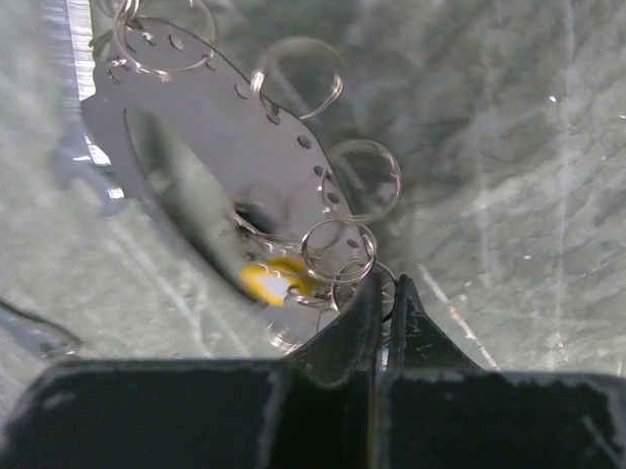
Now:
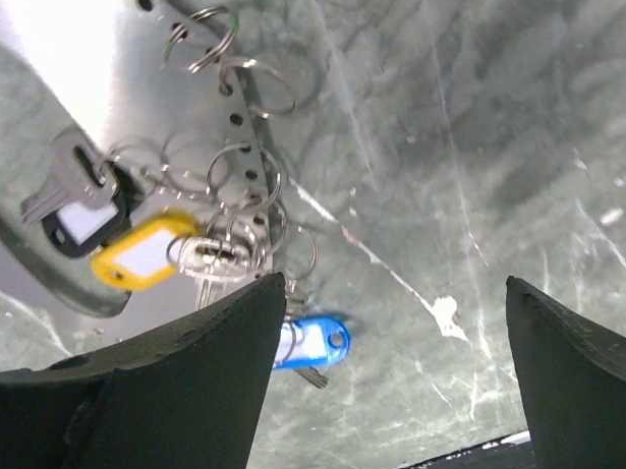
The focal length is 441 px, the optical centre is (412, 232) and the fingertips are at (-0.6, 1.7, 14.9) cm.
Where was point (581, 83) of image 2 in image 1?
out of view
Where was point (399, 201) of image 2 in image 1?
[504, 298]
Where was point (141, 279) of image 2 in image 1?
[273, 297]
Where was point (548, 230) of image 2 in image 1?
out of view
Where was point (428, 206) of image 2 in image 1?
[527, 306]
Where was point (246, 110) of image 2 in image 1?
[403, 210]
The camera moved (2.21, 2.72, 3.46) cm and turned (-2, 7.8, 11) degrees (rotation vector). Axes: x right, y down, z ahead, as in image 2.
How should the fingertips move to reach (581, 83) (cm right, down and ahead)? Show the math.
In image 1: out of view, so can't triangulate
Depth ≈ 13.2 cm
Right of the camera = (x − centre x) × depth ÷ focal length = (581 − 412) × 13.2 ÷ 441 = 5.1 cm
Down from the camera = (y − centre y) × depth ÷ focal length = (83 − 232) × 13.2 ÷ 441 = -4.5 cm
From the fingertips = (right, down, depth) − fingertips = (5.1, -4.5, 13.2) − (-0.6, 1.7, 14.9) = (5.7, -6.2, -1.7) cm
Would the fingertips close on that exact spot? no
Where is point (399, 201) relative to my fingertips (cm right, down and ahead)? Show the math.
In image 1: (504, 298)
Lens distortion: small
Corrected for the turn = (504, 298) rotated by (2, -7.8, -11) degrees = (452, 269)
Parallax in y = 269 − 201 = 68 px
Pixels from centre = 269 − 232 = 37 px
Depth = (focal length × move down − pixels from centre × move ahead) ÷ parallax = (441 × 2.72 − 37 × 3.46) ÷ 68 = (1199.52 − 128.02) ÷ 68 = 1071.5 ÷ 68 = 15.8 cm
Right of the camera = (x − centre x) × depth ÷ focal length = (399 − 412) × 15.8 ÷ 441 = -0.5 cm
Down from the camera = (y − centre y) × depth ÷ focal length = (201 − 232) × 15.8 ÷ 441 = -1.1 cm
From the fingertips = (right, down, depth) − fingertips = (-0.5, -1.1, 15.8) − (-0.6, 1.7, 14.9) = (0.1, -2.8, 0.9) cm
Would the fingertips close on that exact spot? no
